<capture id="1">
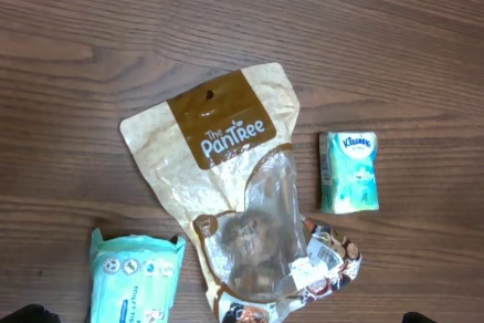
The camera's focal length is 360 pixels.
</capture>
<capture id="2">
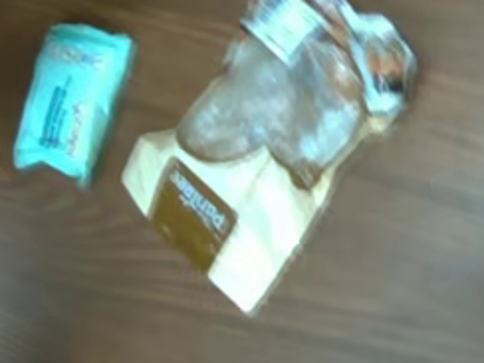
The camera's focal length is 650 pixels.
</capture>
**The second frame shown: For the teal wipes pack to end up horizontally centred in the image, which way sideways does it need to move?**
right

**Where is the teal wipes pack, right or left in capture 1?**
left

